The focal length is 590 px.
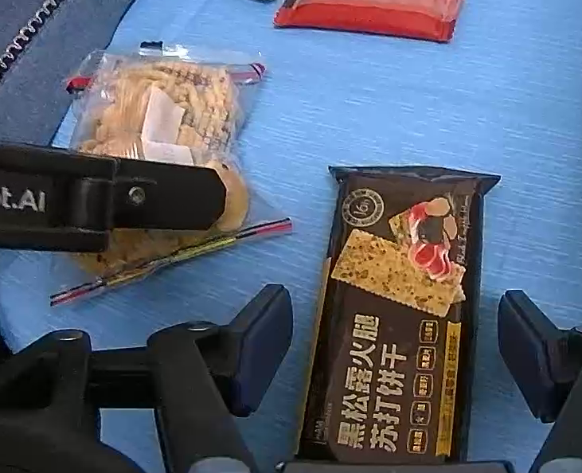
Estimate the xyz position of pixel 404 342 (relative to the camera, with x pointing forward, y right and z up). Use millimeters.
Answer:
(154, 29, -29)

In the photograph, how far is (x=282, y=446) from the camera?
17.0 cm

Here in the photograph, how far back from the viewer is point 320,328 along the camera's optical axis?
6.40 inches

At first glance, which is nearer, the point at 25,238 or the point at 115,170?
the point at 25,238

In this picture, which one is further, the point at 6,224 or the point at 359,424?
the point at 359,424

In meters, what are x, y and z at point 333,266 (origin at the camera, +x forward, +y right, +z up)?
(0.170, 0.012, -0.009)

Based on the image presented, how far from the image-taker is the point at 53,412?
0.243 ft

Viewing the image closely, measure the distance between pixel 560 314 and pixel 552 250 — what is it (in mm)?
23

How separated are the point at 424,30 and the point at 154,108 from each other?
4.55 inches

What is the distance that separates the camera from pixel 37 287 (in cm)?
22.8

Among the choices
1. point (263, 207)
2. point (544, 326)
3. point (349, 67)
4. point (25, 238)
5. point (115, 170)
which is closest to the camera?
point (544, 326)

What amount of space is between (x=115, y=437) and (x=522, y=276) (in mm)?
138

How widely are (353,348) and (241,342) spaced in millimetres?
60

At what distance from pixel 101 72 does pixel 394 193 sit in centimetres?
11.7

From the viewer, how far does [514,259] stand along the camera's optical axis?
0.18 meters

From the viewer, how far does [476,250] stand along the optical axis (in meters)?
0.16

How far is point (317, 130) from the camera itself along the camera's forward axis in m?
0.23

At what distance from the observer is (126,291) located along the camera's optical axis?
217mm

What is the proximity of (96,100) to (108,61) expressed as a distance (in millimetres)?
20

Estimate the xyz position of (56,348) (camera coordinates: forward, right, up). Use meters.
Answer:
(0.092, -0.039, -0.019)

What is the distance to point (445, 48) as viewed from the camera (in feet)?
0.76

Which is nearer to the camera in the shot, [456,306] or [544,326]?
[544,326]

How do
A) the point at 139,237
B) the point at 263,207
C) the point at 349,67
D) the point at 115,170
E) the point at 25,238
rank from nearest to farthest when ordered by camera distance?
the point at 25,238 < the point at 115,170 < the point at 139,237 < the point at 263,207 < the point at 349,67
